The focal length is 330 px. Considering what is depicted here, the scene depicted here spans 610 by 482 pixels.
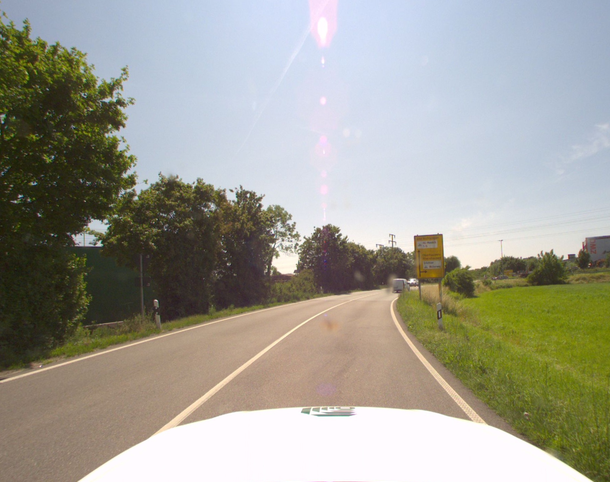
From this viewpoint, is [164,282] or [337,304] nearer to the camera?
[164,282]

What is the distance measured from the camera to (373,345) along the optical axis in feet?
25.3

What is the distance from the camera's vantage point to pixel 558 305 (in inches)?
986

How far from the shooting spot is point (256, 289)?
2381 centimetres

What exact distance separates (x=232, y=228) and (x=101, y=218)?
954 cm

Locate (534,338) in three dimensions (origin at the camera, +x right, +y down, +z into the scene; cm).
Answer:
(973, 403, 1306)

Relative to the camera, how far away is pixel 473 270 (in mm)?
48106

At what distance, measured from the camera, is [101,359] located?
6700mm

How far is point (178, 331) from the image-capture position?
34.0 ft

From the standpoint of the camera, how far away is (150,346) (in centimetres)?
792

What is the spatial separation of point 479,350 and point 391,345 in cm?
214

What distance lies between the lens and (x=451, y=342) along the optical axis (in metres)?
6.69

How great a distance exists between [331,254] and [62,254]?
32.7 metres

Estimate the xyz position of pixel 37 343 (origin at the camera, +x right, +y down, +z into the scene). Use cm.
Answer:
(-639, 244, 809)

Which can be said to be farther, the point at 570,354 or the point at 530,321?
the point at 530,321

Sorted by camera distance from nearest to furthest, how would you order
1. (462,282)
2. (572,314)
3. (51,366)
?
(51,366) → (572,314) → (462,282)

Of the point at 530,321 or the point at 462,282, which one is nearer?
the point at 530,321

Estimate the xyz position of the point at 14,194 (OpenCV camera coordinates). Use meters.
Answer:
(-6.79, -1.03, 8.38)

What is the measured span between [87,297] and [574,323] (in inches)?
831

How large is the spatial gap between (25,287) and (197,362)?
18.5ft

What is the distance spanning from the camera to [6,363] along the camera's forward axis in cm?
612

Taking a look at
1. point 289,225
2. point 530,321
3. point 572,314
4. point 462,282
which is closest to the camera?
point 530,321

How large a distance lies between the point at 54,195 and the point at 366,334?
899 cm
